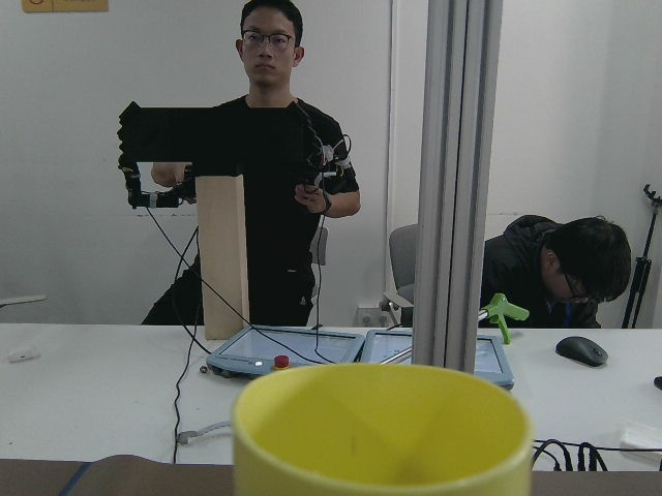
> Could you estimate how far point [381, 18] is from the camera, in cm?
~217.4 cm
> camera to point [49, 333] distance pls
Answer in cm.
~120.7 cm
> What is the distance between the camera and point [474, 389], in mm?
~140 mm
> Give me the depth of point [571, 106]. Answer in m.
~2.250 m
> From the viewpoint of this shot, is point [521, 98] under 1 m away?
nope
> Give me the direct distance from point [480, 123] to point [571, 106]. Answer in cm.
~213.5 cm
